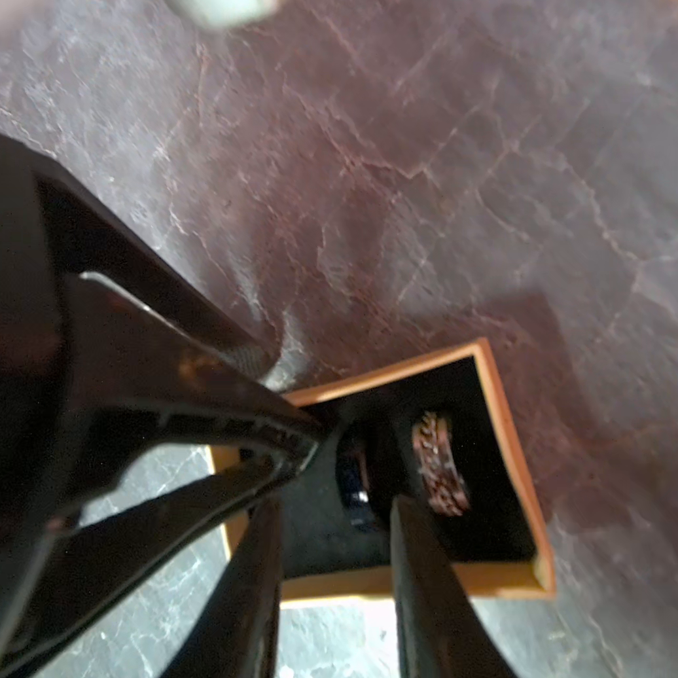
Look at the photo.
[INFO] left-right and up-down from the gripper's centerline to the box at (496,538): 3.9 cm to the right, 1.0 cm down
[INFO] the box offset from the fingertips along pointing direction: 0.5 cm
